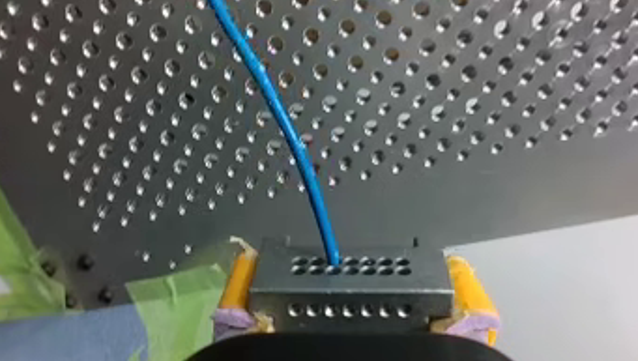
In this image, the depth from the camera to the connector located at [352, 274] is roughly 116 mm.
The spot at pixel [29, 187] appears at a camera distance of 367 mm.
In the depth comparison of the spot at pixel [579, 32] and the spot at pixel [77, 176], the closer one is the spot at pixel [579, 32].
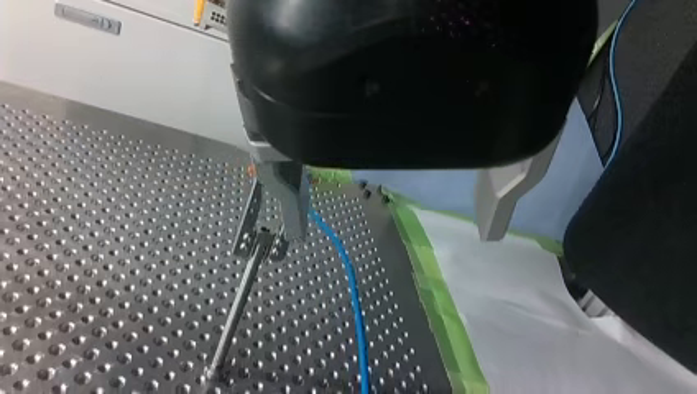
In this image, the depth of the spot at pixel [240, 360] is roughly 366 mm.
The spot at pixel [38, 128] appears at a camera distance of 533 mm.
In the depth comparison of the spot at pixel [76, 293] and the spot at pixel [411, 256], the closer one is the spot at pixel [76, 293].
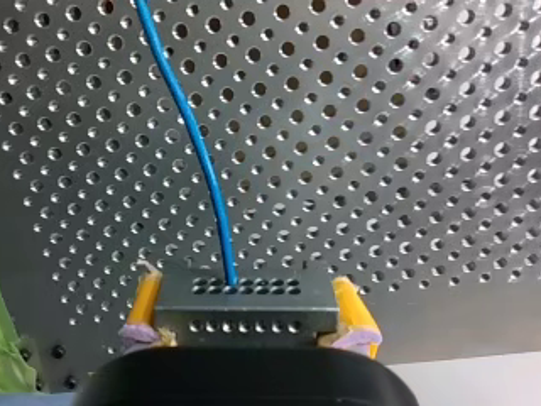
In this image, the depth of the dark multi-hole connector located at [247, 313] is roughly 114 mm.
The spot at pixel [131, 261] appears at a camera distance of 360 mm.
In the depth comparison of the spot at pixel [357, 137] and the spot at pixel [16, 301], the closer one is the spot at pixel [357, 137].
